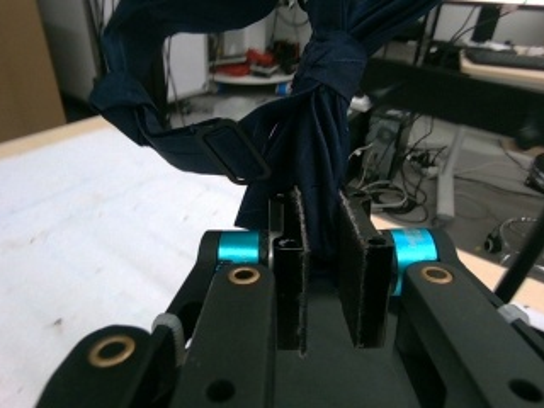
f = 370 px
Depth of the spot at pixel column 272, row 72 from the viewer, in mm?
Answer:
3072 millimeters.
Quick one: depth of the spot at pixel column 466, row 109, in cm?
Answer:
18 centimeters.
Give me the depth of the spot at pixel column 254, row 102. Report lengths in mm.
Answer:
2846 millimeters.
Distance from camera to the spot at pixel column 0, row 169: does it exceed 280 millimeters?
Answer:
Yes.
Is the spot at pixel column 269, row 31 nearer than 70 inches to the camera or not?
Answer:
No.
